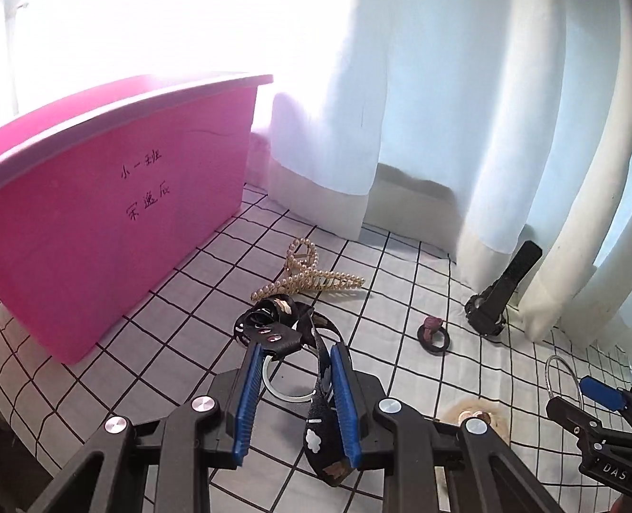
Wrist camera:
The estimated depth of the pink bin located at (x=97, y=216) from the camera is 15.6 cm.
Of point (x=120, y=279) and the black patterned headband located at (x=320, y=387), the shallower in depth is the black patterned headband located at (x=320, y=387).
From where the picture was taken, point (x=137, y=71) is about 31.5 cm away.
The camera's distance to point (x=351, y=71) comes out to 24.1 cm.
The estimated depth of point (x=290, y=90) from the camera is 29.1 cm.
From where the picture was taken, point (x=373, y=303) is about 29.3 cm away.
